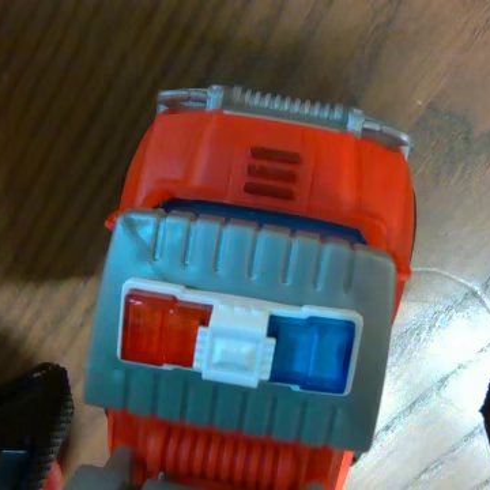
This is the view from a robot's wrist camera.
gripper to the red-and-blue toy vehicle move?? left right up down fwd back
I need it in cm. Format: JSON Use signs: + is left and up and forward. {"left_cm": 0.2, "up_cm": 4.0, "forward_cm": -1.2}
